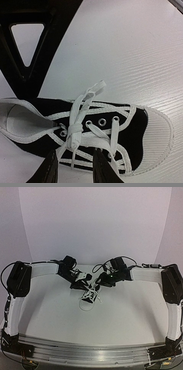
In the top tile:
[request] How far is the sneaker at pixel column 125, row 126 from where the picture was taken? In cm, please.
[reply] 14 cm.
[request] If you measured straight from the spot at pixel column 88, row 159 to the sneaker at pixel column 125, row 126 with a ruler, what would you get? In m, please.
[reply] The distance is about 0.06 m.
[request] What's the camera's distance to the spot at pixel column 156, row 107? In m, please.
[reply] That's 0.19 m.
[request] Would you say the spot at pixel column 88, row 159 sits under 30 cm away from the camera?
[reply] Yes.
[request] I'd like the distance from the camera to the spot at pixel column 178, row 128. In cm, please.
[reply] 17 cm or so.
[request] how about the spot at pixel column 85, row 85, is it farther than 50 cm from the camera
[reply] No.
